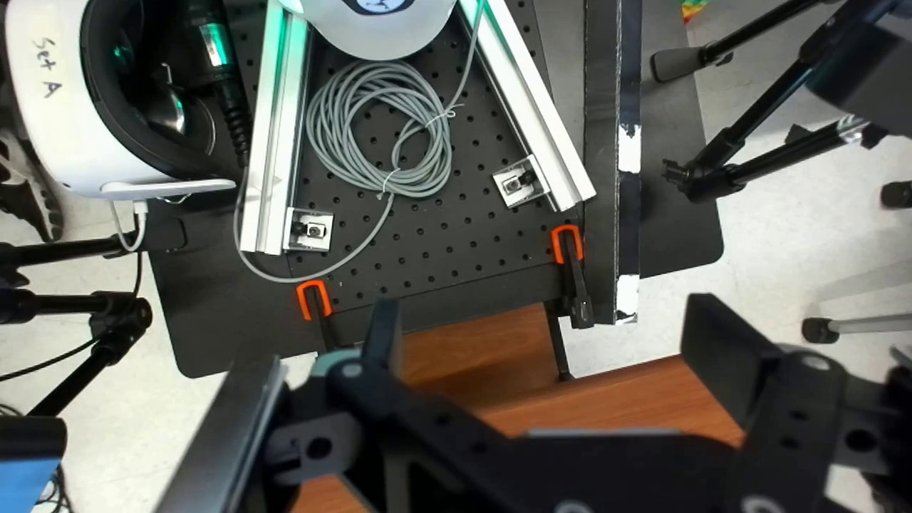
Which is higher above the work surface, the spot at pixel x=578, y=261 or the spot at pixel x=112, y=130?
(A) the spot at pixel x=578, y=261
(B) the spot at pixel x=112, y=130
B
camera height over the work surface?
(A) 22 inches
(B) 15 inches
A
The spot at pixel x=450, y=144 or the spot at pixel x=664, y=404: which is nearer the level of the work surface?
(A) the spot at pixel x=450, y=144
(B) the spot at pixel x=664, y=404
A
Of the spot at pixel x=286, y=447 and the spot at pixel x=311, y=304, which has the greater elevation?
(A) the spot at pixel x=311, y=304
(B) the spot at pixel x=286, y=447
B
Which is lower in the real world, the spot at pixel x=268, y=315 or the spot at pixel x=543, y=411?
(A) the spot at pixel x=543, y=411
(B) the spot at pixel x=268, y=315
B
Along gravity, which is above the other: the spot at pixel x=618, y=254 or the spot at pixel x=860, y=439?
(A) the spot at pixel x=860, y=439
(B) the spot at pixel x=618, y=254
A
